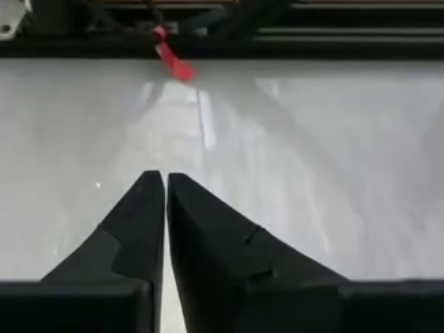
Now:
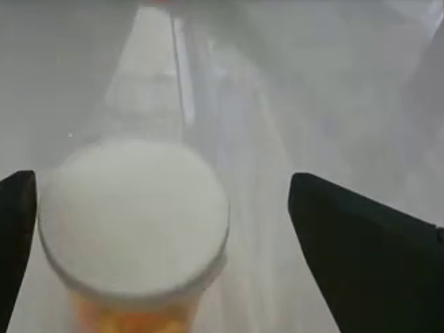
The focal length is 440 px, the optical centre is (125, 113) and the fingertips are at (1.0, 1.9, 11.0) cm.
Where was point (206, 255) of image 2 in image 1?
out of view
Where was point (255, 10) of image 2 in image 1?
[273, 88]
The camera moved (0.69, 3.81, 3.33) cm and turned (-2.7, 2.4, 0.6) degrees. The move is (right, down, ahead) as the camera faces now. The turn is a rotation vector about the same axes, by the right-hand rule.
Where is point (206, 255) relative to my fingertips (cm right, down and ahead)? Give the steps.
In image 1: out of view, so can't triangulate
Depth by eye ≈ 9.6 cm
Right of the camera = (x - centre x) · depth / focal length = (206 - 125) · 9.6 / 440 = 1.8 cm
Down from the camera = (y - centre y) · depth / focal length = (255 - 113) · 9.6 / 440 = 3.1 cm
From the fingertips = (right, down, depth) - fingertips = (1.8, 3.1, 9.6) - (1.0, 1.9, 11.0) = (0.8, 1.2, -1.4) cm
Would closing now pinch that exact spot? yes
